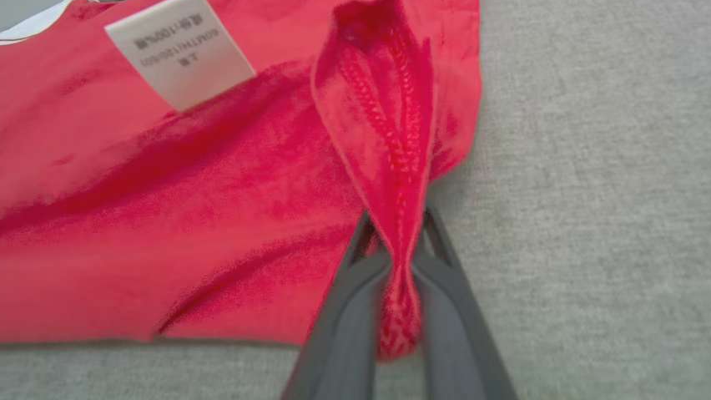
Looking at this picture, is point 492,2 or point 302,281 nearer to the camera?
point 302,281

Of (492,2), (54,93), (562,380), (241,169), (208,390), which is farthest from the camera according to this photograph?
(54,93)

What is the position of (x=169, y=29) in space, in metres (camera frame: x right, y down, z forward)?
(-0.062, -0.057, 0.140)

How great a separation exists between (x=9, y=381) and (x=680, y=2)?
11.11 inches

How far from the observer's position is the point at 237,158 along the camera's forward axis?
6.04 inches

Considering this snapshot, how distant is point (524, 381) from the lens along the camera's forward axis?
0.094 m

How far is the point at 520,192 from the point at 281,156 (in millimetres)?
82

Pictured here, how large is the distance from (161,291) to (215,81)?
0.078m

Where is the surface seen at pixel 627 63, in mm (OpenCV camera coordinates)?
(101, -51, 138)

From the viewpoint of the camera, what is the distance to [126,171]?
6.27 inches

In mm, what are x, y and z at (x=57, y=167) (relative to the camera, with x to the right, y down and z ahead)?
(-116, -13, 170)

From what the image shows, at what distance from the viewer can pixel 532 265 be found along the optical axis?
0.353ft

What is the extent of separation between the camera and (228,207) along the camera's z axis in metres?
0.144

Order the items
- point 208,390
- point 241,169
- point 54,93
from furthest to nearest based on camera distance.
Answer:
point 54,93 > point 241,169 > point 208,390

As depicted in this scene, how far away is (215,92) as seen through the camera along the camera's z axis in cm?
15.9

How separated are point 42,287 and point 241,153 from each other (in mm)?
74

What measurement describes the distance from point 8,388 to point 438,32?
194 mm

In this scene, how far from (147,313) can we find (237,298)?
0.092 feet

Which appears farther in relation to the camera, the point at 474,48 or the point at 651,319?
the point at 474,48

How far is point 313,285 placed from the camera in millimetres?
117

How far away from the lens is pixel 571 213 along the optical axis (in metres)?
0.112

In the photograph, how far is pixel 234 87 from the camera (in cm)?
16.0

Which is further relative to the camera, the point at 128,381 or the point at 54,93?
the point at 54,93
